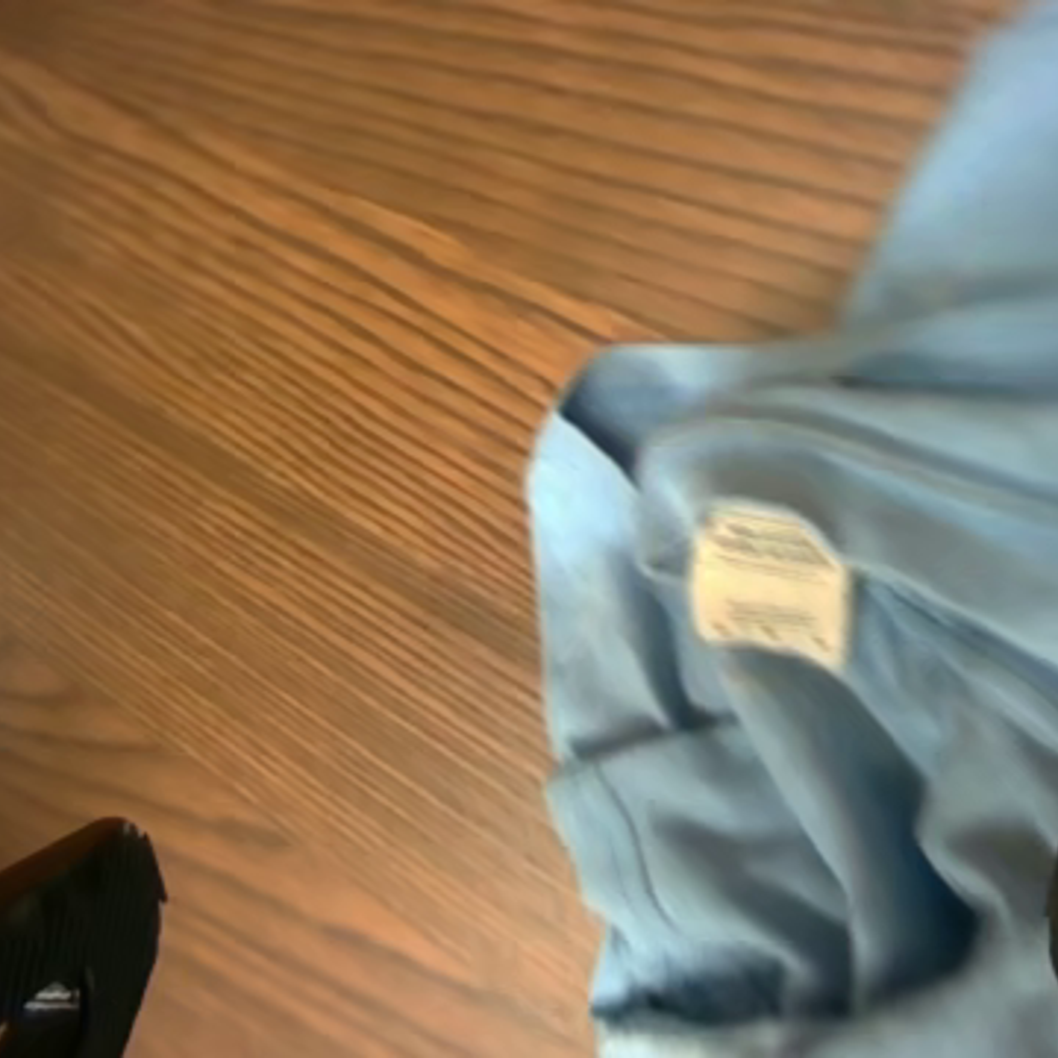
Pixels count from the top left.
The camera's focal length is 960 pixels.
How broad is the small white sewn-in label at pixel 771,583 (centimetres)? The small white sewn-in label at pixel 771,583: about 2.7 centimetres.
